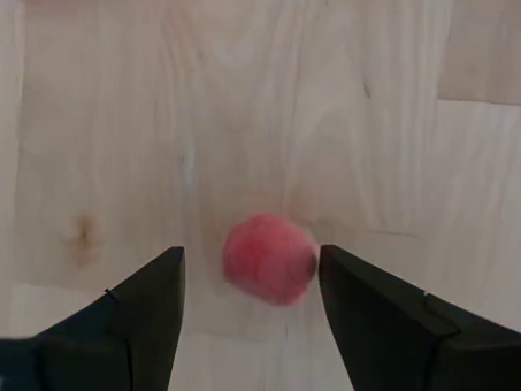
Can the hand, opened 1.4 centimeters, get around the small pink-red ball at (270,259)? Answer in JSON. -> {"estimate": false}
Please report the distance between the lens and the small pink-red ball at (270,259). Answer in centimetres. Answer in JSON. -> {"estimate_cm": 12.0}
